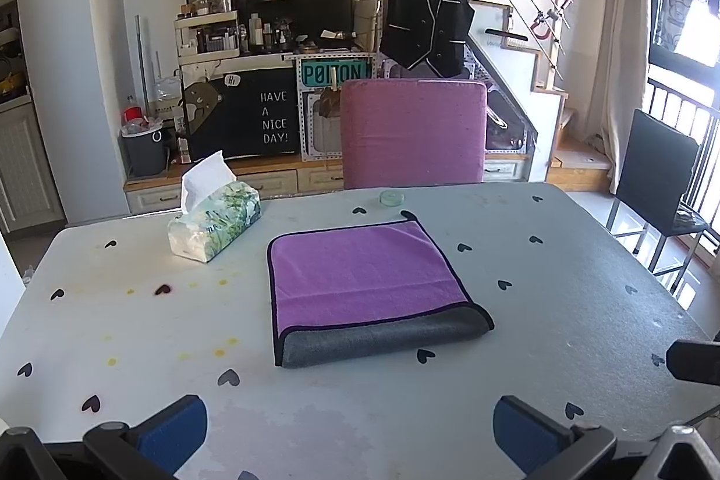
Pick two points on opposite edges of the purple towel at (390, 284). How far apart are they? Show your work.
True size: about 30.0 cm
Edge pixels: (271, 304), (456, 274)
Size in the image = sqrt((456 - 271)^2 + (304 - 274)^2) = 187 px
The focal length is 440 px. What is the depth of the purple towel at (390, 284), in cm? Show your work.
Depth = focal length * true size / size in the image = 440 * 30.0 / 187 = 70.6 cm
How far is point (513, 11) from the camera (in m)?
1.88
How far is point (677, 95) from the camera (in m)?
2.05
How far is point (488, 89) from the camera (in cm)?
216.8
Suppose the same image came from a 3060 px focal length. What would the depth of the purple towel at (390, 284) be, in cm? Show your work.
Depth = focal length * true size / size in the image = 3060 * 30.0 / 187 = 490.9 cm
